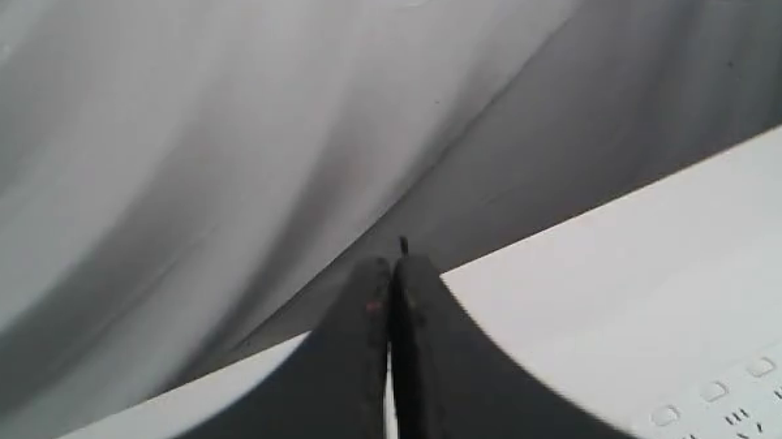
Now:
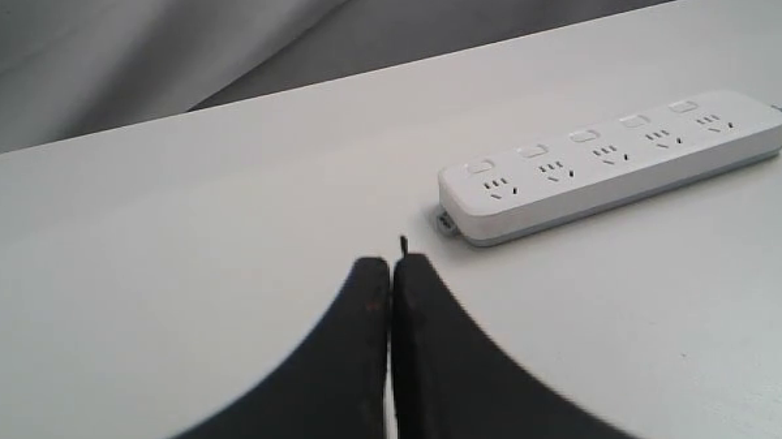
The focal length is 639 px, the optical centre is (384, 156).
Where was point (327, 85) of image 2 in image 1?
[474, 269]
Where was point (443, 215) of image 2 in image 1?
out of view
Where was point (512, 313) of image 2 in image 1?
out of view
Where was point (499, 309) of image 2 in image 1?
out of view
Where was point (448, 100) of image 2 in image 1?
[598, 288]
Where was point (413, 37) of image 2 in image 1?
[526, 150]
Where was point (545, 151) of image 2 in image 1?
[722, 391]
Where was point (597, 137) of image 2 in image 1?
[769, 366]
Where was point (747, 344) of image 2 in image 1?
out of view
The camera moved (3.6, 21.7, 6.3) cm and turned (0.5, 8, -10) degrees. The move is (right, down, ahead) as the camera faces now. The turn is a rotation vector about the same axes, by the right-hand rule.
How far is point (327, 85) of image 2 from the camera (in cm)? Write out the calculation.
In image 1: (474, 269)
Lens distortion: small
With the camera's turn undone = (474, 269) rotated by (-0.5, -8, 10) degrees = (363, 280)
Shift in y = 280 − 85 = 195 px
Pixels from centre = 280 − 156 = 124 px
Depth = (focal length × move down − pixels from centre × move ahead) / shift = (639 × 21.7 − 124 × 6.3) / 195 = (13866.3 − 781.2) / 195 = 13085.1 / 195 = 67.1 cm
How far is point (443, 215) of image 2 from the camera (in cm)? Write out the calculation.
In image 1: out of view, so can't triangulate
Estimated depth ≈ 44.7 cm
